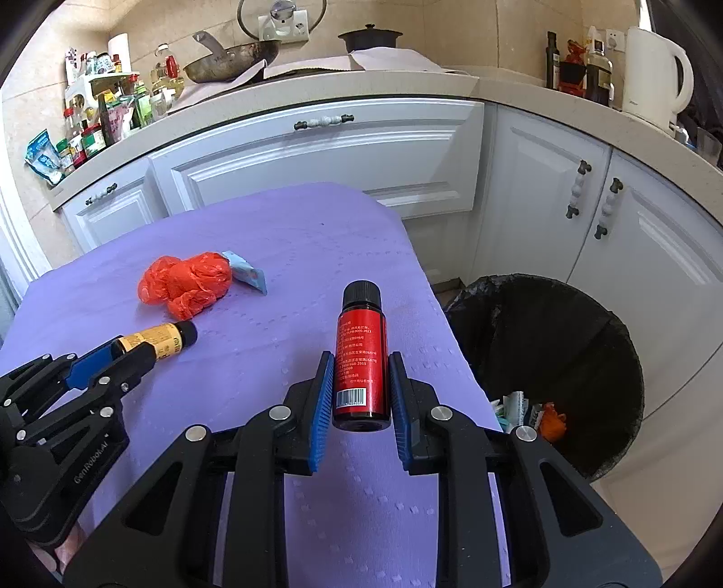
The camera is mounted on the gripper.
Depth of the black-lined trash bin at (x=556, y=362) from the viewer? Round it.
13 inches
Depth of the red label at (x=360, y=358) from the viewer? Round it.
4 inches
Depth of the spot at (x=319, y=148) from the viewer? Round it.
21 inches
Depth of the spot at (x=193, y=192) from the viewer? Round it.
20 inches
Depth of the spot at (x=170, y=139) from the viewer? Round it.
17 inches
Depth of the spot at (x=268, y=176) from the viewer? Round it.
21 inches
